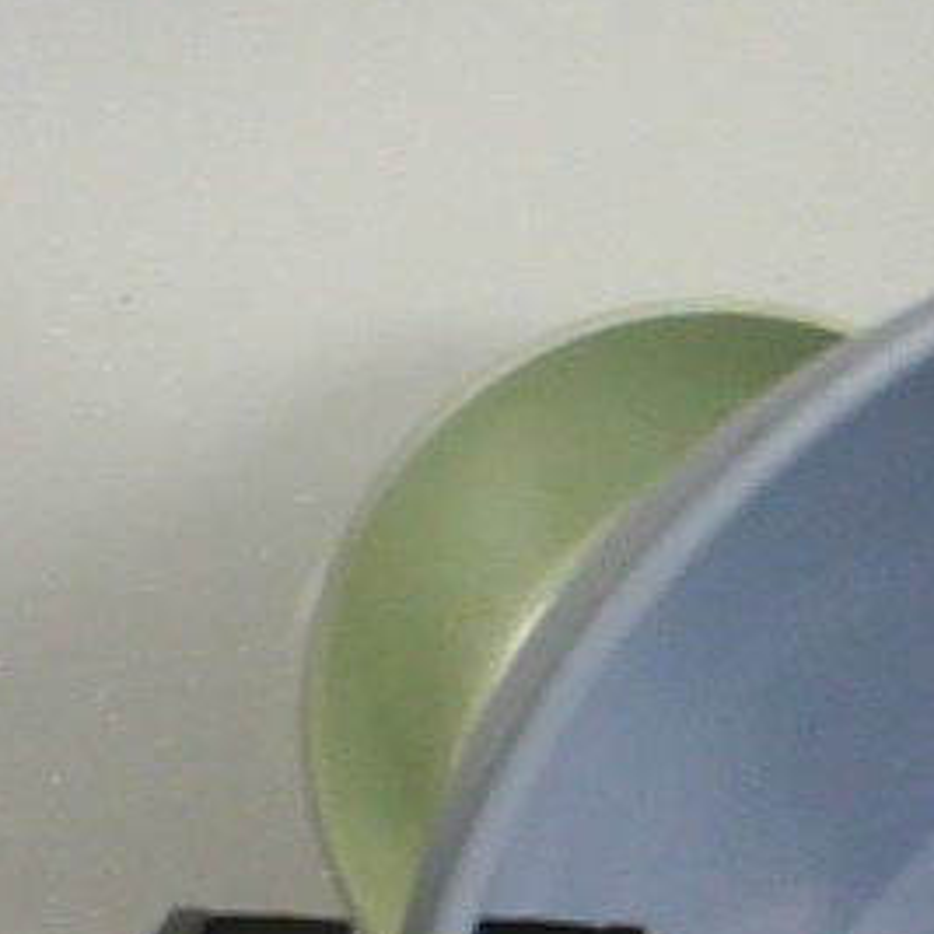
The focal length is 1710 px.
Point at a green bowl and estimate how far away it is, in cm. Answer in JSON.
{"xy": [533, 463], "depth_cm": 30.2}
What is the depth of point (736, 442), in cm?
12.7
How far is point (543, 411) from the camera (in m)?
0.29
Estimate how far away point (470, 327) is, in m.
0.34
